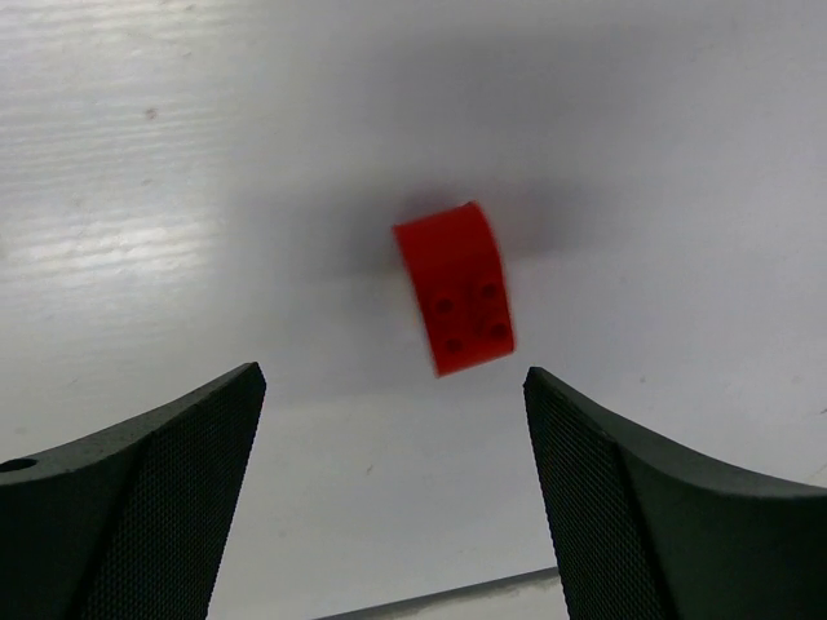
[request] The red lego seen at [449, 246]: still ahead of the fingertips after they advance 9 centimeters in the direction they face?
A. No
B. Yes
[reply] A
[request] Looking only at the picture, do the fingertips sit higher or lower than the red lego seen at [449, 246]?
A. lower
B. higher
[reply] A
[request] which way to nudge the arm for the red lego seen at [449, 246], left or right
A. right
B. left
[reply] A
